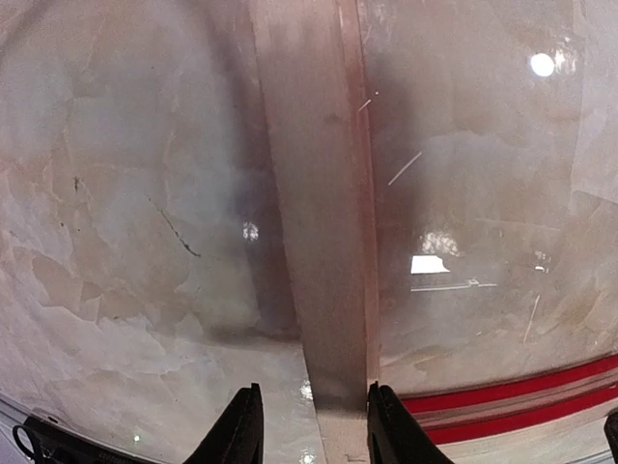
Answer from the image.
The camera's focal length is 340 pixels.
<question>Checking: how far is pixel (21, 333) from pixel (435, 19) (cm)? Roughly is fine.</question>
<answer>22 cm</answer>
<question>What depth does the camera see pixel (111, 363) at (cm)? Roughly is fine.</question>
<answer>13 cm</answer>
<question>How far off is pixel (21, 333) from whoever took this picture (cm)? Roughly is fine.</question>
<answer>13 cm</answer>
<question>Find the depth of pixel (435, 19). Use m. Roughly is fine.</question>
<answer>0.07 m</answer>
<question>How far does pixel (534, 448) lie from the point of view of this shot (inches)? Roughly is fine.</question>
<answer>5 in</answer>
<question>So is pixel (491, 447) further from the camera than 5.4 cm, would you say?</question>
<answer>Yep</answer>
